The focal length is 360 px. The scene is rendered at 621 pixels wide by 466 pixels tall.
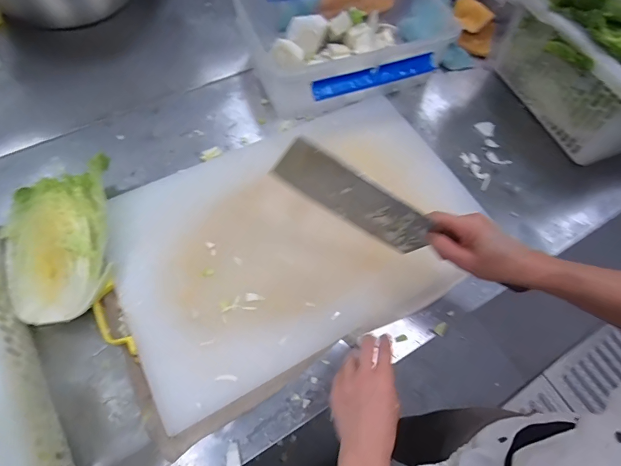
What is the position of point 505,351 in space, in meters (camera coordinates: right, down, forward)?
(0.679, 0.414, 1.261)

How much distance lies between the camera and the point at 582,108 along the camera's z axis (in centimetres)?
59.3

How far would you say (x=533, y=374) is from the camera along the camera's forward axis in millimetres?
1239

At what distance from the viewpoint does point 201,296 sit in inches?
19.39

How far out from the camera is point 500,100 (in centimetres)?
73.6

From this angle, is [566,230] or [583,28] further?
[566,230]

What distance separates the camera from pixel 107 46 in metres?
0.776

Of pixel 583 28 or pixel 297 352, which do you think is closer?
pixel 297 352

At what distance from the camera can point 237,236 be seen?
0.535 meters

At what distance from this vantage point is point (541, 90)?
653 millimetres

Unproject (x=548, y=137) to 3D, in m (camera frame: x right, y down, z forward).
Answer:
(0.452, -0.180, 0.687)

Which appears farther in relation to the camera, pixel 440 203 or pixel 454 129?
pixel 454 129

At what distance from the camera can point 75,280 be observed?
1.550 feet

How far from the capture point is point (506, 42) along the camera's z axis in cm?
72.2

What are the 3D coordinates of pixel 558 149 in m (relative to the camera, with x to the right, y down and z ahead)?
(0.465, -0.156, 0.677)

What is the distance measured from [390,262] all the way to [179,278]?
301 mm

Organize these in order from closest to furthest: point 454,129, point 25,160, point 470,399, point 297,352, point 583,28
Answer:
point 297,352, point 583,28, point 25,160, point 454,129, point 470,399

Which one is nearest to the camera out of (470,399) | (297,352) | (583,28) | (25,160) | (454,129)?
(297,352)

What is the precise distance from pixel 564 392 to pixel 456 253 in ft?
4.030

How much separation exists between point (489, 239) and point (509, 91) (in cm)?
50.2

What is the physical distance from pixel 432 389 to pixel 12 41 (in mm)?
1497

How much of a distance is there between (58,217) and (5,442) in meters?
0.301

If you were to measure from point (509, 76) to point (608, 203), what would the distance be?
302 mm
